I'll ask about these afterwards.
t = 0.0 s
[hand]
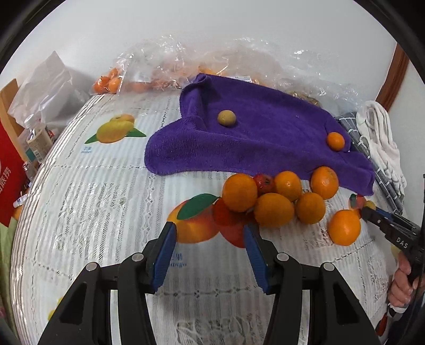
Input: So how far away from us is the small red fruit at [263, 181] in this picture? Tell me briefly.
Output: 5.9 inches.
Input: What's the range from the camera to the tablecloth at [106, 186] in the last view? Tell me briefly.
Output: About 5.5 inches.
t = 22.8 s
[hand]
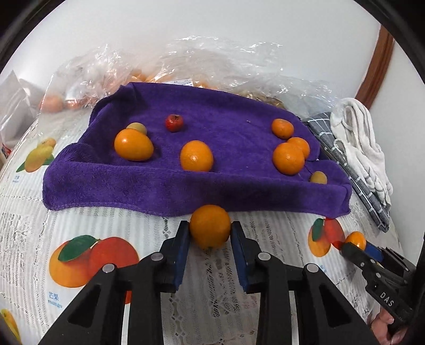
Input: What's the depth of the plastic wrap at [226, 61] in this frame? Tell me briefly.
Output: It's roughly 10.6 inches from the lens.
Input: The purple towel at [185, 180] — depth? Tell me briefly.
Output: The purple towel at [185, 180] sits about 4.6 inches away.
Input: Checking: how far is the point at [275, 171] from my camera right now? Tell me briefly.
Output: About 7.8 inches from the camera.
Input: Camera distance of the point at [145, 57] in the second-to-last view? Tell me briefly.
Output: It's roughly 8.8 inches from the lens.
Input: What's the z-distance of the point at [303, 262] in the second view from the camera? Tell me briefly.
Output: About 5.1 inches from the camera.
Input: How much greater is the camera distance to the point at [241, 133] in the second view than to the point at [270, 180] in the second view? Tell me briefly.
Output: It's 4.0 inches farther away.
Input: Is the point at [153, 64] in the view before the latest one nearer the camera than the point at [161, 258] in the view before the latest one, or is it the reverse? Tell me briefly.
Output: That's the point at [161, 258] in the view before the latest one.
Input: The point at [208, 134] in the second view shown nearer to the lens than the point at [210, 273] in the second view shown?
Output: no
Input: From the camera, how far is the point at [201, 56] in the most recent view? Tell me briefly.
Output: Maybe 10.1 inches.
